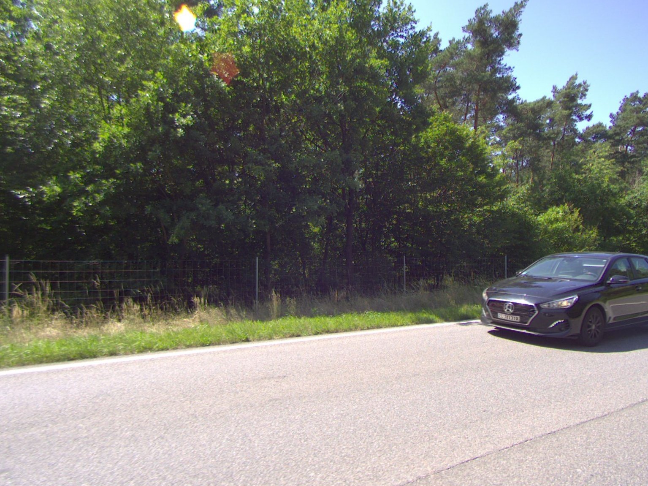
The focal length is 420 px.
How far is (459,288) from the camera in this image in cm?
1250

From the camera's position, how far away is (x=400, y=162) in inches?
816

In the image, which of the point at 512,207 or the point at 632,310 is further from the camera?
the point at 512,207

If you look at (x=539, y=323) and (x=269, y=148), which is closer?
(x=539, y=323)

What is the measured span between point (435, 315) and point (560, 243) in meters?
19.2

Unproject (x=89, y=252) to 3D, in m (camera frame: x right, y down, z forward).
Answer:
(-7.32, 0.29, 12.88)

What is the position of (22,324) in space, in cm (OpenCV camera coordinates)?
(-515, 133, 704)

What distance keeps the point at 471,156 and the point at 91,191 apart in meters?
17.6

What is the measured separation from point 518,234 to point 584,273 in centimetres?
1446

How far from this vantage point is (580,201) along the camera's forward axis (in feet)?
101

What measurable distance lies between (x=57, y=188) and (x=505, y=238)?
1710cm

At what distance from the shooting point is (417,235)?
20784 mm

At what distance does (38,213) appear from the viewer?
13.5 m

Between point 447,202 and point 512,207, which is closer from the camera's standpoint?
point 512,207

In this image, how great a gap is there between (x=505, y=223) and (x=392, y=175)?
6.65 meters

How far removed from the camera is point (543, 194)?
115 feet

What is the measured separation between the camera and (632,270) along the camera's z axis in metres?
8.38

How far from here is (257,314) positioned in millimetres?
8956

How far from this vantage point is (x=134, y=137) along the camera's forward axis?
1104 centimetres

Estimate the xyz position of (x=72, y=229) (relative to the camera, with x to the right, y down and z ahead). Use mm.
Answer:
(-7856, -418, 12906)

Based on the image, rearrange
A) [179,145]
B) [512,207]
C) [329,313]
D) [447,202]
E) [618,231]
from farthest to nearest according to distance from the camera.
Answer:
1. [618,231]
2. [447,202]
3. [512,207]
4. [179,145]
5. [329,313]

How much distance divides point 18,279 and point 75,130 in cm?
480

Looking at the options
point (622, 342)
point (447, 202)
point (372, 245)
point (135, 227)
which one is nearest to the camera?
point (622, 342)
